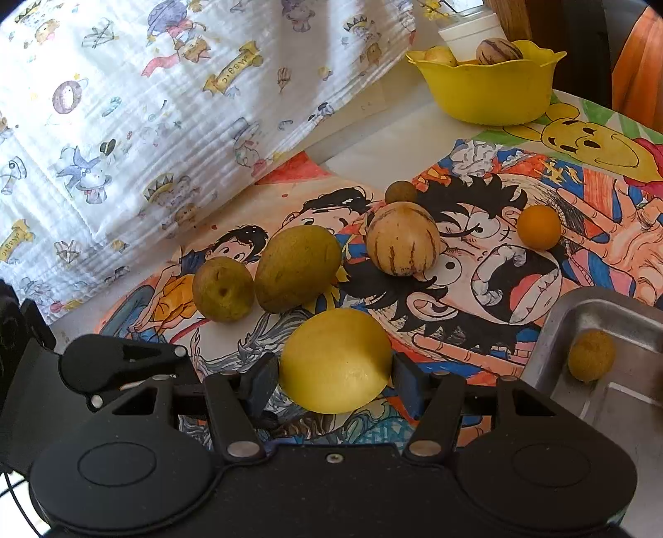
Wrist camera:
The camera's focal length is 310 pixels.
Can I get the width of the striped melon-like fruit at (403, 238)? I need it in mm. 49 millimeters.
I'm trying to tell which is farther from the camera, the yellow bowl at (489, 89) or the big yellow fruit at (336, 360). The yellow bowl.
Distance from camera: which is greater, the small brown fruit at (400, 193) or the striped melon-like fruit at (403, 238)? The small brown fruit.
